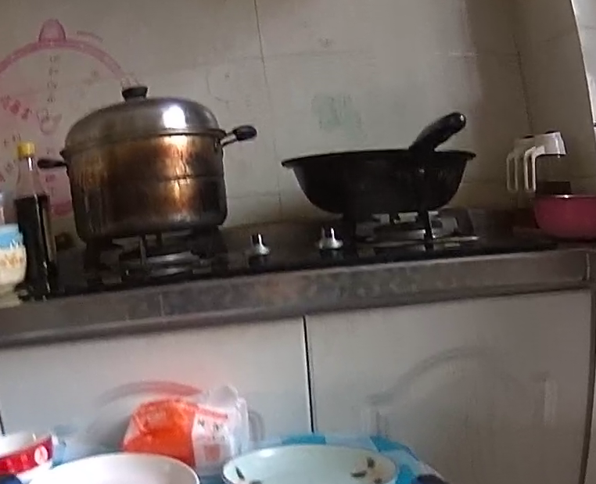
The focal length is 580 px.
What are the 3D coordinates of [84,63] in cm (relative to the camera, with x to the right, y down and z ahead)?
(-41.6, -37.4, 109.0)

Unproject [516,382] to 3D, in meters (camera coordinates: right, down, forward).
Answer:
(0.279, 0.166, 0.684)

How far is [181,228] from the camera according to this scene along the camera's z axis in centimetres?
80.3

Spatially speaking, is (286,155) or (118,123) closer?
(118,123)

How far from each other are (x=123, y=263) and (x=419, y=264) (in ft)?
1.33

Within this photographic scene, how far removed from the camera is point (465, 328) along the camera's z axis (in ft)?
2.21

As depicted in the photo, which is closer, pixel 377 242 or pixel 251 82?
pixel 377 242

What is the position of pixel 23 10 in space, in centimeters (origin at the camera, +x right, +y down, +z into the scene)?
(-55.1, -51.4, 107.3)

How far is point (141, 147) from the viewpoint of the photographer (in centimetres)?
77.1

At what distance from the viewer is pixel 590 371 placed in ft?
2.28

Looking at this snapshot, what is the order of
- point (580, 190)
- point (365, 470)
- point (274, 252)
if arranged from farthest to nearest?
point (580, 190) → point (274, 252) → point (365, 470)

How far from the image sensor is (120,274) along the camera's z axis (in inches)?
28.73

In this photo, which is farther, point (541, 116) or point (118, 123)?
point (541, 116)

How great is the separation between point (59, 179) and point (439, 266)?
619 mm

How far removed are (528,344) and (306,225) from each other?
476 mm

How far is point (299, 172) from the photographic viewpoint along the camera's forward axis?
2.854 ft

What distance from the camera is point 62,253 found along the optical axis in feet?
3.05

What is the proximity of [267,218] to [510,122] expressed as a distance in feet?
1.84

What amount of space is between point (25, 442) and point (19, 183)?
462 mm

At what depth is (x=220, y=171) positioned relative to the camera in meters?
0.87

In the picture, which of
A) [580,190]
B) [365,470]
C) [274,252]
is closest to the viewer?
[365,470]

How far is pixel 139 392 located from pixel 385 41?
866 mm

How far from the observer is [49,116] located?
1084mm
